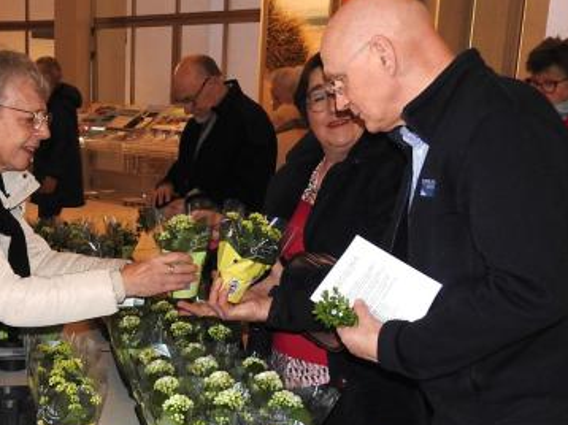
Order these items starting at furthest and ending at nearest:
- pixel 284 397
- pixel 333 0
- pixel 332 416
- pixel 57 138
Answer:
pixel 333 0, pixel 57 138, pixel 332 416, pixel 284 397

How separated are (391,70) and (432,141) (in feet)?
0.45

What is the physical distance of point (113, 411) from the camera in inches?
89.9

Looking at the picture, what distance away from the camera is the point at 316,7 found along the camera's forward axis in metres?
9.21

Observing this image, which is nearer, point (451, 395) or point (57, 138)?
point (451, 395)

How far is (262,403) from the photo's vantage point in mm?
2023

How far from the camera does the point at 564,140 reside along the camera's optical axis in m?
1.60

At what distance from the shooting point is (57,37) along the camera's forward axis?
1282 centimetres

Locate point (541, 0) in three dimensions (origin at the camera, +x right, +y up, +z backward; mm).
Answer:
(1985, 1632, -7730)

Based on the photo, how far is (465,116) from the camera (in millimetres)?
1572

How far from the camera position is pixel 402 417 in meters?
2.33

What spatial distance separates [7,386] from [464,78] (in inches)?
53.9

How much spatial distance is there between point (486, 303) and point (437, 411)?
305 mm

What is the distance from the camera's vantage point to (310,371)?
2.49 meters

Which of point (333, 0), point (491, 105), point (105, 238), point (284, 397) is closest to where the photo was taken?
point (491, 105)

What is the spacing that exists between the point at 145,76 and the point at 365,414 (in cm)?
1078

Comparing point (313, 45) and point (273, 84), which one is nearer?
point (273, 84)

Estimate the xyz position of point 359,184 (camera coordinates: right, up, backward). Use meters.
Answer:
(0.18, 0.06, -2.32)

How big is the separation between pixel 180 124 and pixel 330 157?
8417mm

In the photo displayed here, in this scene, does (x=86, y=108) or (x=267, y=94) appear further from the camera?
(x=86, y=108)

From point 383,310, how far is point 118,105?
443 inches

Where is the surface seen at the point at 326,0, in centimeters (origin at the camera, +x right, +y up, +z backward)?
(37, 198, -903)

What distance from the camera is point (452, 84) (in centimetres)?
160
